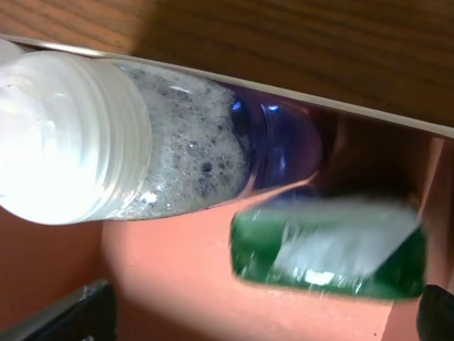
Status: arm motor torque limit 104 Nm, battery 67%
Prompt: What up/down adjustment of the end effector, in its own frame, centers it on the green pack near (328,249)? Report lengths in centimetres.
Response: up: 1.3

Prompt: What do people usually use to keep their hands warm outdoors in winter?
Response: Gloves or mittens

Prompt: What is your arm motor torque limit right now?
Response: My arm motor torque limit is 104 Nm.

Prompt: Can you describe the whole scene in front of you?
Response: You are looking down into a reddish-pink container next to a brown wood-grain surface. A bottle with a whitish cap and bubbles inside lies on the left, and a blurry, shiny green object is on the right. Dark tips of the gripper show at the lower edges.

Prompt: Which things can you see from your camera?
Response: I can see a clear bottle with a white cap and bubbly bluish liquid, a shiny green item, a reddish-pink container, a brown wood-grain surface and dark gripper tips.

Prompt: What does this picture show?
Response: It shows a close-up of a capped bottle of foamy liquid and a blurry green object inside a reddish-pink container.

